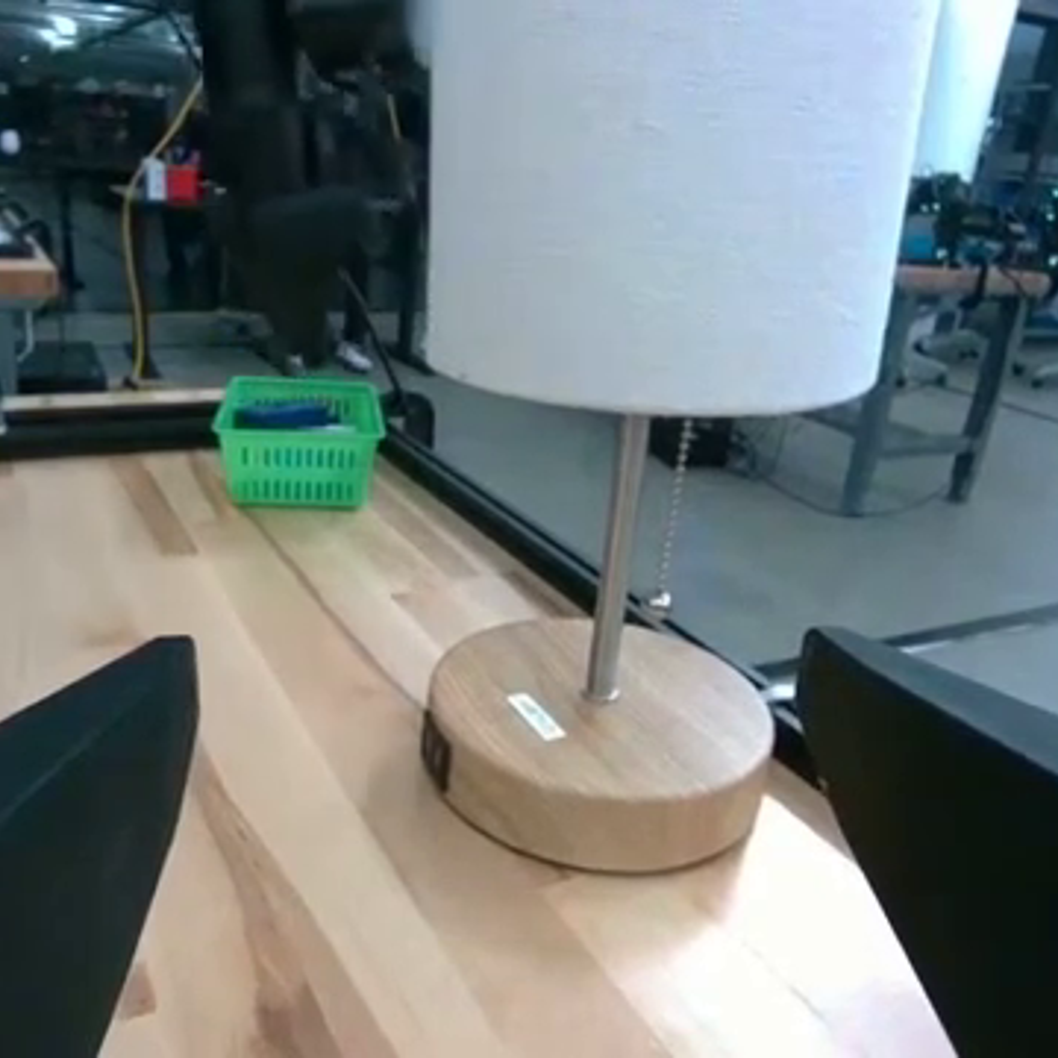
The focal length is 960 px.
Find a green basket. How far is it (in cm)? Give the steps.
Position in the image: (292, 468)
Endpoints: (217, 438), (373, 447)
Span in the image = sqrt((373 - 217)**2 + (447 - 438)**2) = 156 px
True span ~ 10.3 cm
Depth = focal length * true span / span in the image = 960 * 10.3 / 156 = 63.4 cm
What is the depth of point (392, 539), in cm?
61.7
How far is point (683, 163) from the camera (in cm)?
25.2
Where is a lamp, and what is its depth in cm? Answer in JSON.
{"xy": [677, 142], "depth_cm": 25.1}
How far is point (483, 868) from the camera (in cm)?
34.2
